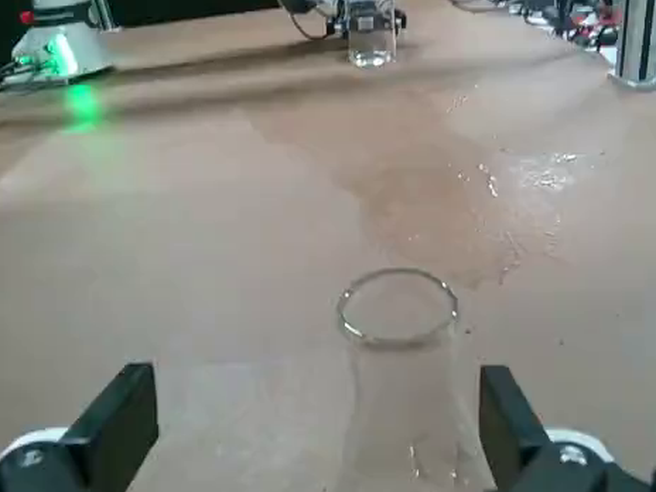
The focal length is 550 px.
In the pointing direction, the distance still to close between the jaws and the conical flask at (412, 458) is 10.6 cm.
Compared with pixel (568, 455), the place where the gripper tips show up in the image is higher.
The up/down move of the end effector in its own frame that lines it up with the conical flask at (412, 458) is 9.9 cm down.
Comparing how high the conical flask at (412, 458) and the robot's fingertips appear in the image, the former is lower.
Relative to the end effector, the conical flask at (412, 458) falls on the right.
